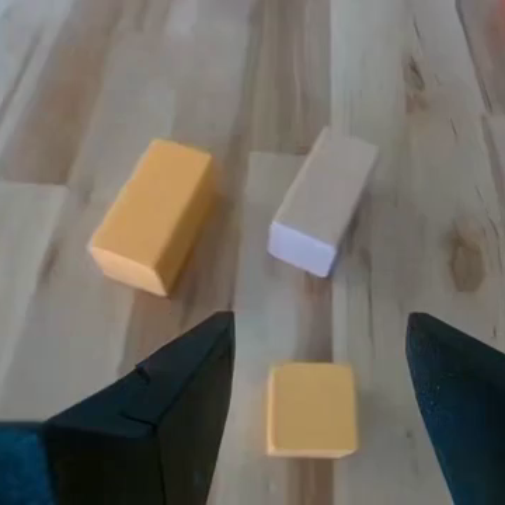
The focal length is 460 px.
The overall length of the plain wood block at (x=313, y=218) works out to sixty-five millimetres.
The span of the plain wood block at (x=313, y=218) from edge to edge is twenty-eight millimetres.
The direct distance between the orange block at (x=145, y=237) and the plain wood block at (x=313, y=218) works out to sixty-nine millimetres.
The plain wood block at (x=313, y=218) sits one hundred ninety-one millimetres from the camera.
